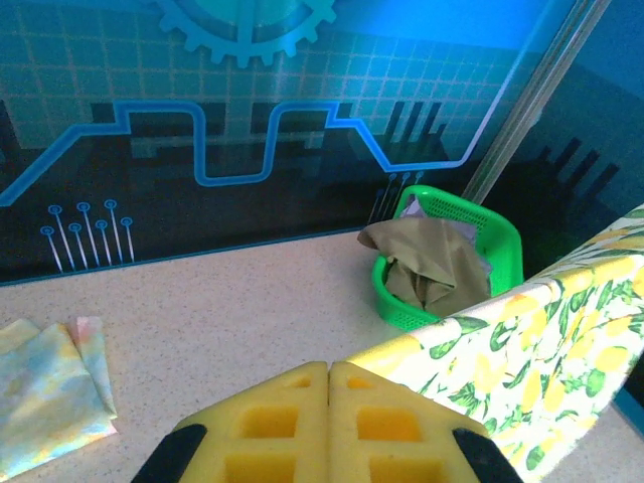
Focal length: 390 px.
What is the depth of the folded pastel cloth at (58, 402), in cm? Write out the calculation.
Actual span ≈ 16.9 cm
Endpoints: (58, 324), (58, 457)
Apparent span = 457 − 324 = 133 px
Depth = focal length × actual span ÷ apparent span = 390 × 16.9 ÷ 133 = 49.6 cm
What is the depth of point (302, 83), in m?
0.596
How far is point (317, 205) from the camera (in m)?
0.801
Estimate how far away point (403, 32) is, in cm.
60.1
